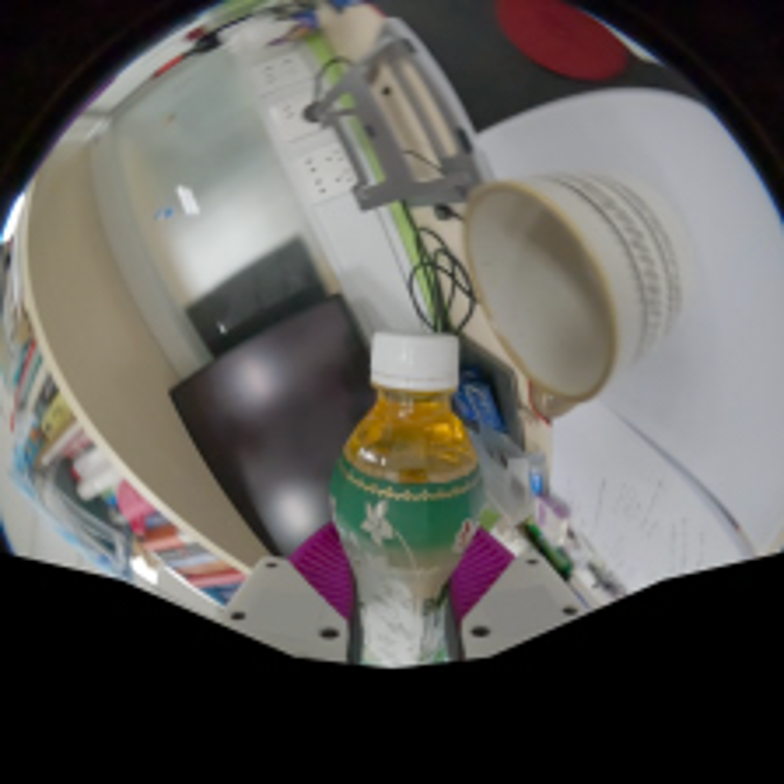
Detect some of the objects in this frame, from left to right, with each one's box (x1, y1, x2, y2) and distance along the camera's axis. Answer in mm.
- book: [144, 522, 189, 553]; 392 mm
- book: [158, 542, 220, 570]; 423 mm
- black monitor: [172, 298, 374, 556]; 427 mm
- book: [178, 560, 231, 578]; 465 mm
- book: [189, 570, 245, 588]; 476 mm
- book: [200, 584, 242, 606]; 522 mm
- black cable: [402, 203, 476, 332]; 395 mm
- blue package: [462, 382, 508, 430]; 418 mm
- white ceramic mug: [466, 175, 693, 402]; 140 mm

